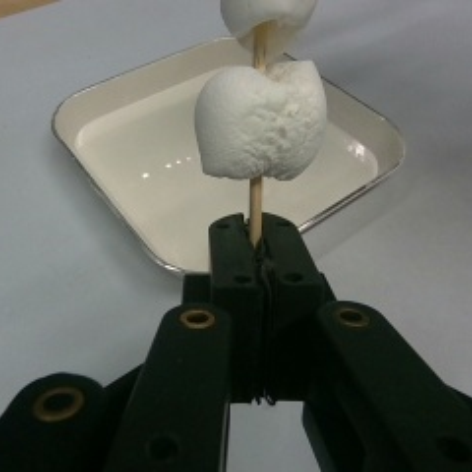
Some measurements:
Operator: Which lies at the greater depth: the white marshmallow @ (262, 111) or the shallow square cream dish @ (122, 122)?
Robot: the shallow square cream dish
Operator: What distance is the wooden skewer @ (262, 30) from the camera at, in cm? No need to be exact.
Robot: 12 cm
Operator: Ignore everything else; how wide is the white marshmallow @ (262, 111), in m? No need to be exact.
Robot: 0.03 m
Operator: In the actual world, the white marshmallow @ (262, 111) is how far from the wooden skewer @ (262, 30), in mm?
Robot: 33 mm
